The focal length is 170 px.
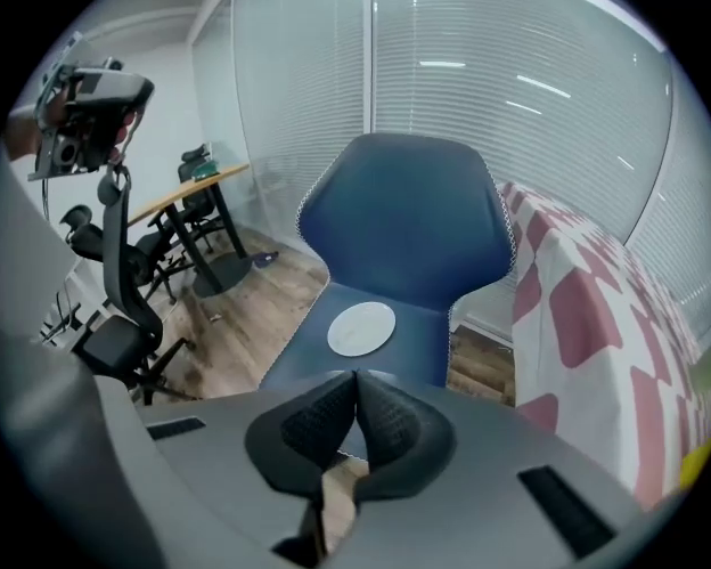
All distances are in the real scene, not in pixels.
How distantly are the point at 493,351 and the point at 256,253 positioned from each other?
195.0cm

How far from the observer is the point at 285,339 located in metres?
0.916

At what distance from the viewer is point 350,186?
1.153ft

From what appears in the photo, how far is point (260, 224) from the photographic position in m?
1.650

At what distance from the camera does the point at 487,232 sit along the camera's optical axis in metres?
0.280

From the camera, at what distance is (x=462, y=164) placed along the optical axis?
27.1 cm

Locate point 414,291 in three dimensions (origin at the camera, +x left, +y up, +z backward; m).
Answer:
(-0.154, -0.018, -0.443)

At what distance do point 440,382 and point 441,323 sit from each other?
163 millimetres

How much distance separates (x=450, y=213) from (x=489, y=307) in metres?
0.721

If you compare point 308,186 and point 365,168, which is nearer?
point 365,168

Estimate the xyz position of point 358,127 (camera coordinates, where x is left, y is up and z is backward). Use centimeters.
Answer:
(-1.1, 68.2, -60.5)

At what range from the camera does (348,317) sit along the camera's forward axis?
1.480ft

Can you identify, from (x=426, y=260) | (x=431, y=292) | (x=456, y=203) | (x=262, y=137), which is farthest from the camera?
(x=262, y=137)

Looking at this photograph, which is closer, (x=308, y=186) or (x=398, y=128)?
(x=398, y=128)

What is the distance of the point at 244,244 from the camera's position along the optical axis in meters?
1.613

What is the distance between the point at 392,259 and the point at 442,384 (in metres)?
0.318

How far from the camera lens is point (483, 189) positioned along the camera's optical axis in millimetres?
268

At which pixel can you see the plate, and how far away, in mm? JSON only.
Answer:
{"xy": [361, 330], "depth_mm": 428}
